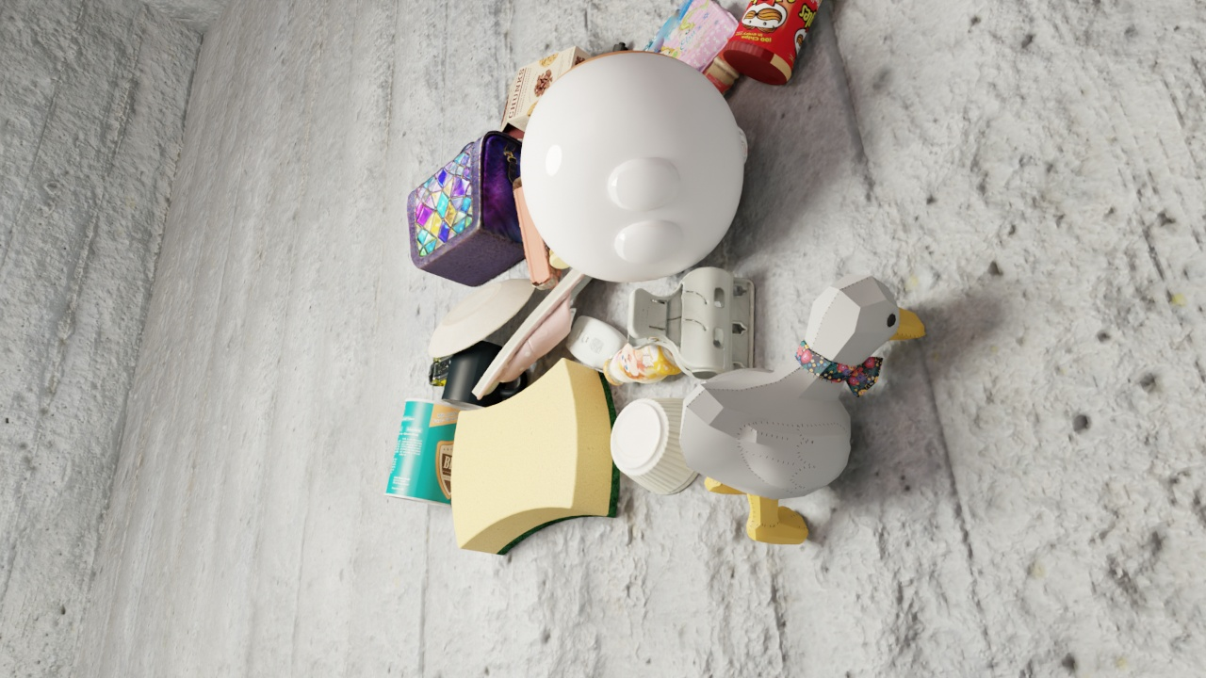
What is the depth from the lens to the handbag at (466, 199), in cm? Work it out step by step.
Edges: (480, 137), (479, 285)
Actual span across the view ≈ 23.7 cm
Span in the image = √((480 − 479)² + (285 − 137)²) = 148 px
Focal length ≈ 860 px
Distance = focal length × actual span / span in the image = 860 × 23.7 / 148 = 137.7 cm
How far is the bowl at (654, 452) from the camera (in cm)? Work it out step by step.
Edges: (658, 398), (658, 494)
Actual span across the view ≈ 11.1 cm
Span in the image = 494 − 398 = 96 px
Distance = focal length × actual span / span in the image = 860 × 11.1 / 96 = 99.4 cm
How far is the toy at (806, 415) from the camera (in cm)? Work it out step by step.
Edges: (888, 289), (747, 533)
Actual span across the view ≈ 26.5 cm
Span in the image = √((888 − 747)² + (533 − 289)²) = 282 px
Distance = focal length × actual span / span in the image = 860 × 26.5 / 282 = 80.8 cm
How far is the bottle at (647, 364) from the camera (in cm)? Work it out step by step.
Edges: (602, 371), (679, 367)
Actual span across the view ≈ 9.2 cm
Span in the image = √((679 − 602)² + (371 − 367)²) = 77 px
Distance = focal length × actual span / span in the image = 860 × 9.2 / 77 = 102.8 cm
